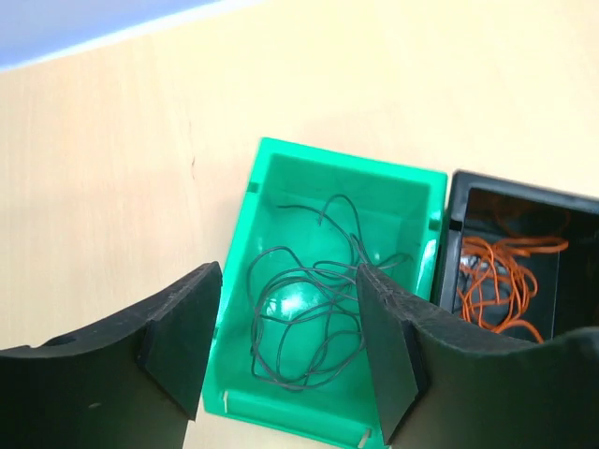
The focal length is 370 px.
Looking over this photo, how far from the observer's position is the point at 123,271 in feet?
1.02

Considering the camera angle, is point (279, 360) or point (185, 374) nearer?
point (185, 374)

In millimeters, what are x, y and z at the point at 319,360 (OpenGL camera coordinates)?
(13, -98, -273)

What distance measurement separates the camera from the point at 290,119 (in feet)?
1.09

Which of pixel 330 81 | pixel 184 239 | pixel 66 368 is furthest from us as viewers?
pixel 330 81

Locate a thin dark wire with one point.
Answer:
(309, 318)

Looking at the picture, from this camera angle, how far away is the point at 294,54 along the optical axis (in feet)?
1.15

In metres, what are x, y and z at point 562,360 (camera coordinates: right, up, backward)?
(0.028, -0.014, -0.039)

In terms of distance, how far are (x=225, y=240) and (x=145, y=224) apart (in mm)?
74

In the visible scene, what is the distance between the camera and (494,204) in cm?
23.3

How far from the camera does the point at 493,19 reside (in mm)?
339

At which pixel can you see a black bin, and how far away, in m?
(456,201), 0.215 m

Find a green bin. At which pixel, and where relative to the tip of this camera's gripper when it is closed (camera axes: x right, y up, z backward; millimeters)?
[281,182], offset (-10, 51, -125)

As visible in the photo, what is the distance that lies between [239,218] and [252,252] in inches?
0.89

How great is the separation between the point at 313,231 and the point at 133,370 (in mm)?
227

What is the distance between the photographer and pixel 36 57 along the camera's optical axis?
37.2 centimetres

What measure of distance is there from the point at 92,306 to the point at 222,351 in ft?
0.49

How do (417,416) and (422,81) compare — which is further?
(422,81)

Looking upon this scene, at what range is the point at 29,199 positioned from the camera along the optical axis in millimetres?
336

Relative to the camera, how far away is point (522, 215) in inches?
9.29
